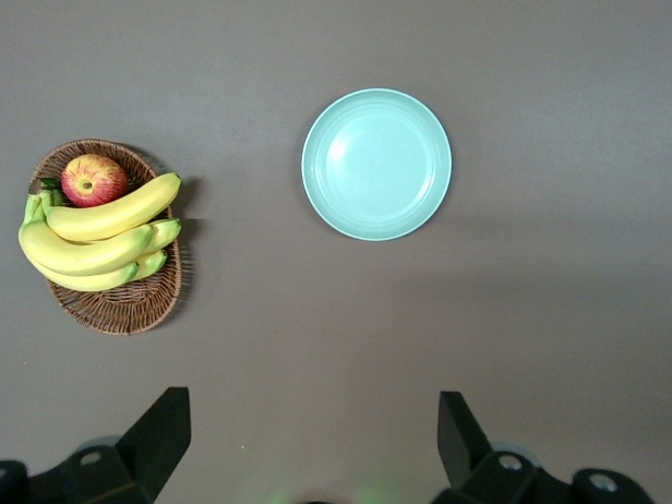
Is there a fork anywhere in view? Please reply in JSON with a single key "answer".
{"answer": "no"}
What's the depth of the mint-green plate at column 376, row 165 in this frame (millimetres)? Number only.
579
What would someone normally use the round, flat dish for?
It is normally used for serving or eating food.
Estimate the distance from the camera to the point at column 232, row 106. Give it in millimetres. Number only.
578
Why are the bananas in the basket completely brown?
The bananas aren't brown; they are yellow with some greenish parts.
